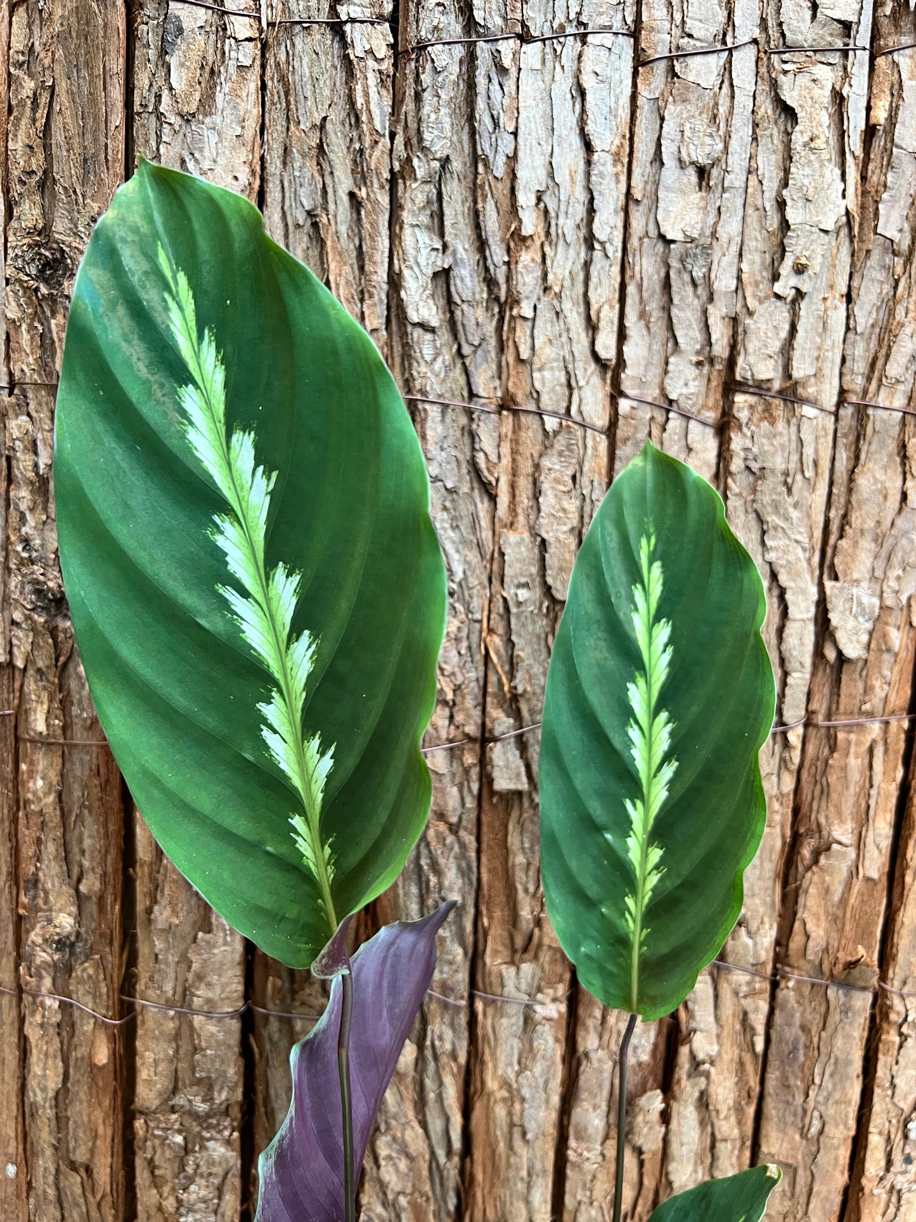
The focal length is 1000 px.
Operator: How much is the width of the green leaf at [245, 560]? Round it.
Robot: 0.10 meters
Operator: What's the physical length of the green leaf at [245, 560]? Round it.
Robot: 0.21 meters
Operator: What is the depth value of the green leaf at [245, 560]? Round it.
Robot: 0.26 meters
